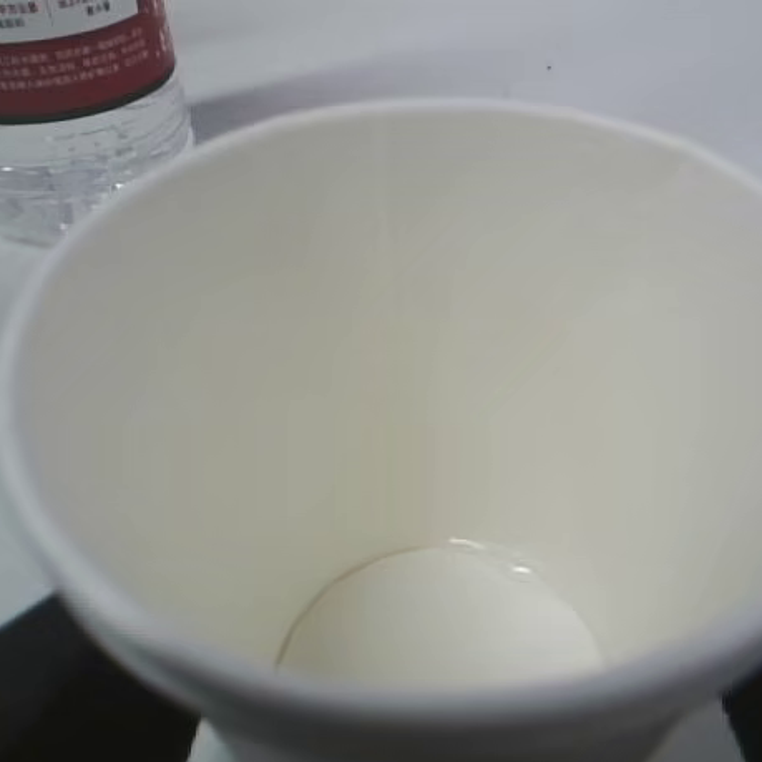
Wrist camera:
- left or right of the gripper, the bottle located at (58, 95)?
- That's left.
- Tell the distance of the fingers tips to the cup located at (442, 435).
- Something like 2.3 cm.
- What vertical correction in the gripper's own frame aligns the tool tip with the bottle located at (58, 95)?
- Move the gripper 5.2 cm up.
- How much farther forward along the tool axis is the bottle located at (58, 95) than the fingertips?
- About 10.7 cm, forward only.
